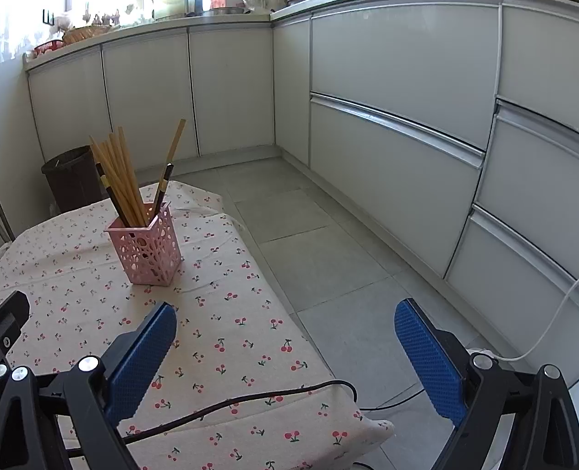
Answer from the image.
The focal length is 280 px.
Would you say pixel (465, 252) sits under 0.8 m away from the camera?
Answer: Yes
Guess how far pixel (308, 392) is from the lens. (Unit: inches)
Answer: 9.9 in or so.
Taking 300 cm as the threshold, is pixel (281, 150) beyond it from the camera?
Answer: No
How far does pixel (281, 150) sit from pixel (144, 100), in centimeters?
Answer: Around 76.5 cm, point to point.
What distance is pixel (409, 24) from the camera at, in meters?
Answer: Around 0.465 m.
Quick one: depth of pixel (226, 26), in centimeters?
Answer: Roughly 99.8 cm.
